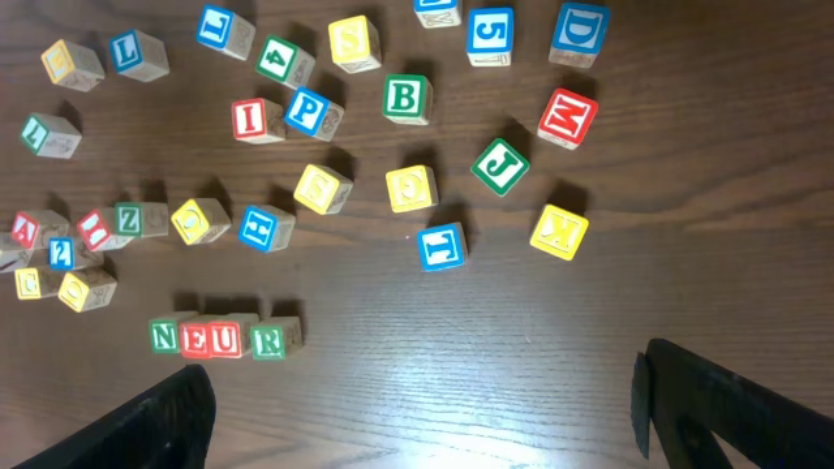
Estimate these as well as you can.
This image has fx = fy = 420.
Query: Camera's view: is leftward or rightward the way to push the block at <571, 110> so it ends up touching the yellow-faced cube at <412, 188>?
Result: leftward
Query: Splitting the image with a vertical line between the block at <571, 110> and the yellow-faced cube at <412, 188>, is the block at <571, 110> in the right or left part?
Result: right
Query: If you spun the picture half a turn, which of the yellow-faced cube at <412, 188> or the block at <571, 110> would sit higher in the frame?
Result: the yellow-faced cube
